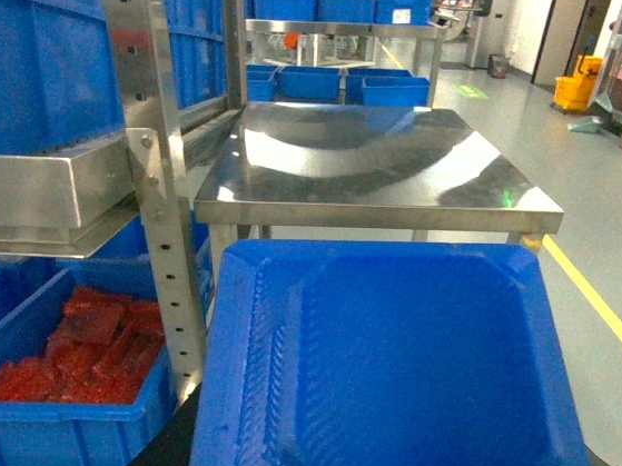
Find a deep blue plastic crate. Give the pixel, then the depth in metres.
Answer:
(58, 434), 0.672 metres

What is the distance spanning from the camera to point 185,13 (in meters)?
0.923

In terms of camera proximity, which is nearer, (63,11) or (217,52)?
(63,11)

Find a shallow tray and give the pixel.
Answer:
(393, 378)

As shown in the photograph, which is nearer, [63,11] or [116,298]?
[63,11]

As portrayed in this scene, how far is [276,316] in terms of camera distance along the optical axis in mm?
75

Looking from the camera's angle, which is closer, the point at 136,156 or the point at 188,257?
the point at 136,156

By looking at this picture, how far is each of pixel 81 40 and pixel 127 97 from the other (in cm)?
16.8

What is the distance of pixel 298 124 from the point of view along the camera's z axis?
104.2 cm

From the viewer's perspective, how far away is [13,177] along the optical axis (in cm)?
41.6

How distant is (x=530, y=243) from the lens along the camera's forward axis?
27.19 inches

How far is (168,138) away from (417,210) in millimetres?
364

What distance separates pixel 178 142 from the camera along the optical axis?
0.575 m

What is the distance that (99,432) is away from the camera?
670 mm

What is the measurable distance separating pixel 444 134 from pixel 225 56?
0.555 meters

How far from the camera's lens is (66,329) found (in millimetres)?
974

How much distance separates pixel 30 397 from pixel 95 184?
0.522 meters

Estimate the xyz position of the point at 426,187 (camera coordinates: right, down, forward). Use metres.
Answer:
(0.191, -0.075, 0.741)

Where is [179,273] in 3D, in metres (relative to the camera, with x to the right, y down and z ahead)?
(-0.184, 0.057, 0.634)
